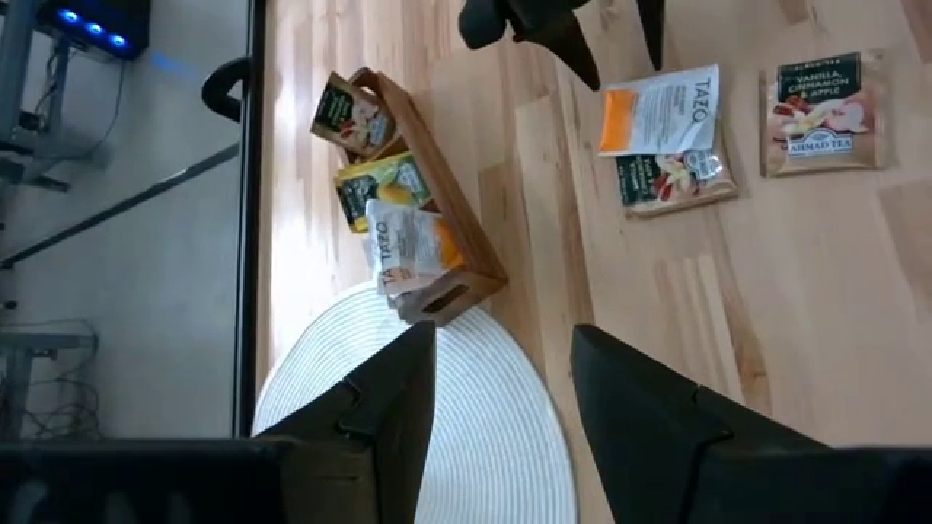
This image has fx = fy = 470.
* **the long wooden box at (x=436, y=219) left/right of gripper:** left
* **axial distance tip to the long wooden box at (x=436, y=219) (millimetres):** 286
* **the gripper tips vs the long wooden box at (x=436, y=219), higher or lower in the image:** lower
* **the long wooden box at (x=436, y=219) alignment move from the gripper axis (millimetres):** 39 left; 42 down
